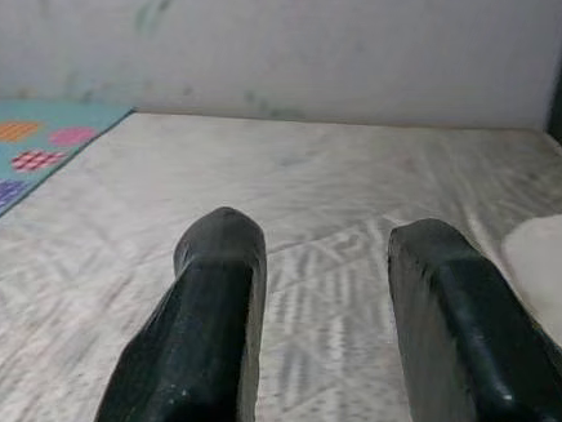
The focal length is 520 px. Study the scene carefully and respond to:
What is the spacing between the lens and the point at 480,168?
3.995 feet

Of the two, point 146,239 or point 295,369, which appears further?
point 146,239

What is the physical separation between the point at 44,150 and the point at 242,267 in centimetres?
133.9

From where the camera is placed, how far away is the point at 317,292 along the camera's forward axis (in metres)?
0.802

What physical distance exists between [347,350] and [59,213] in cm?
63.2

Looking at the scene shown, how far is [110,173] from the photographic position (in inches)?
46.49

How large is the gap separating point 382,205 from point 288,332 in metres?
0.422

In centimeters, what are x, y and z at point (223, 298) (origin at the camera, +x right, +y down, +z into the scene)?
(-0.7, 1.1, 6.8)

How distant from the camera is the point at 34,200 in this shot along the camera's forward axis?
3.501ft

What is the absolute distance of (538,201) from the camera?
3.530ft

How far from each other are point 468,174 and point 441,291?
118.9cm

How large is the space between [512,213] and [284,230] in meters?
0.456

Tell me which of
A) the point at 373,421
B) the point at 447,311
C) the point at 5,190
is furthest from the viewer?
the point at 5,190

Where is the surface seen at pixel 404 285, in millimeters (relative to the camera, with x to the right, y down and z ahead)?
(23, 14, 97)

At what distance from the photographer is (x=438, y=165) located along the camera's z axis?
4.041 feet

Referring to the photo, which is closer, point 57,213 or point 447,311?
point 447,311

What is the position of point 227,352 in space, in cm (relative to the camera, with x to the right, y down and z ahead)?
(-0.6, 1.7, 6.2)

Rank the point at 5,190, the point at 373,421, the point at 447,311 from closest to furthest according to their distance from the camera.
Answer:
the point at 447,311
the point at 373,421
the point at 5,190

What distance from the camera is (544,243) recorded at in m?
0.773

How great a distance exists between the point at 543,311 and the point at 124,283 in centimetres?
60.4

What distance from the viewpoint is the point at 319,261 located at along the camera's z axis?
0.876 m

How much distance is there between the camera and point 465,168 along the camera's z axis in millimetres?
1218

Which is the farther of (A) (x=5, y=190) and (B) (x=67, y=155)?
(B) (x=67, y=155)
